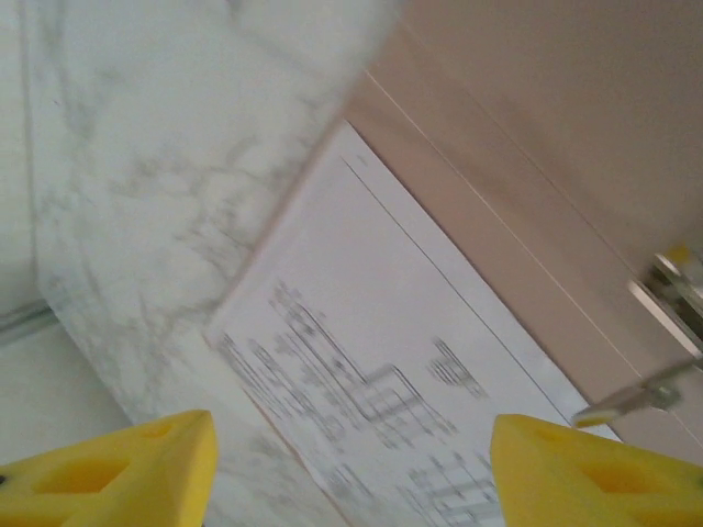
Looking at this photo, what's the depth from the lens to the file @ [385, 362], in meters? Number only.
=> 0.207
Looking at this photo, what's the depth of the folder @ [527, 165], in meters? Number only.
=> 0.129
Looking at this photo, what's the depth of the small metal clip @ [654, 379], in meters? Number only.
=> 0.132
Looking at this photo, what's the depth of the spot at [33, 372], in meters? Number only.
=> 0.609
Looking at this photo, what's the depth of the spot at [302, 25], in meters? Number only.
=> 0.160
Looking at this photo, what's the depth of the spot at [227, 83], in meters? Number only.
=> 0.198
